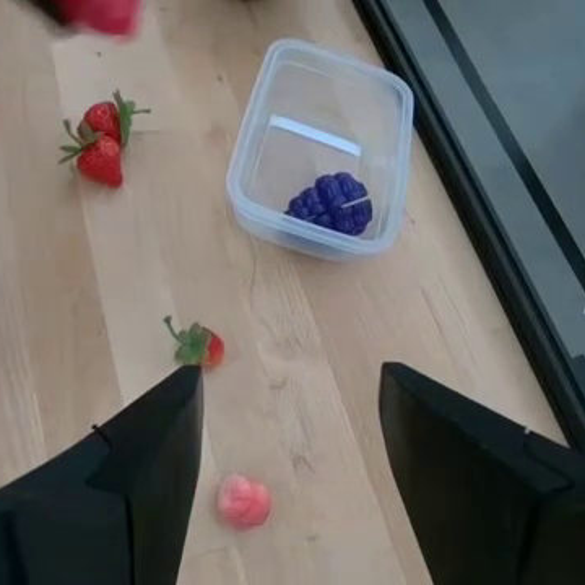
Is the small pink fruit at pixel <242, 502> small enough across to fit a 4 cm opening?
Yes.
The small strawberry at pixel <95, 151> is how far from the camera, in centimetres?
36.3 cm.
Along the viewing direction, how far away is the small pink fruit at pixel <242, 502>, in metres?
0.293 m.
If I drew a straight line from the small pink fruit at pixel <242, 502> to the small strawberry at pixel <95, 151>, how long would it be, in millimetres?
248 mm.
